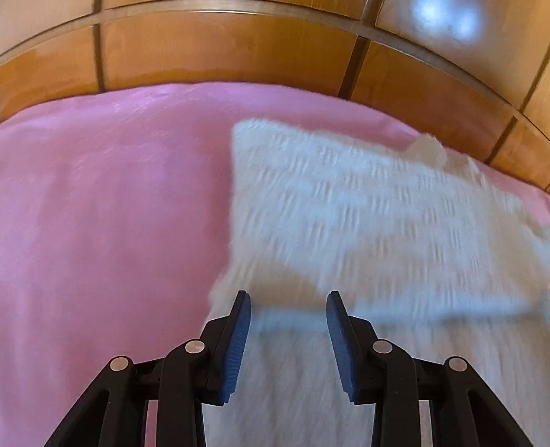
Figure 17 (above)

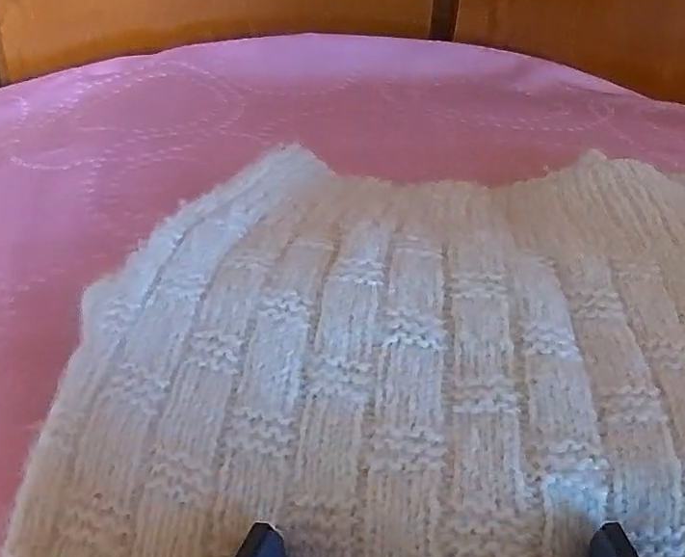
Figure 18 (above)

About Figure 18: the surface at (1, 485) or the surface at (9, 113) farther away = surface at (9, 113)
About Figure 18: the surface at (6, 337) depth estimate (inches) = 7.7
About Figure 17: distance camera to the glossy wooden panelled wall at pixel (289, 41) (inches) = 11.8
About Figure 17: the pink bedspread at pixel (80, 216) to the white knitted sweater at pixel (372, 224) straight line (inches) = 8.6
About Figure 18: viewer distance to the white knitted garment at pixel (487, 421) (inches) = 5.0
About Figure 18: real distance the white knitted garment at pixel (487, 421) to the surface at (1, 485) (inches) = 5.5
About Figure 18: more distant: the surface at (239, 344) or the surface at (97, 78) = surface at (97, 78)
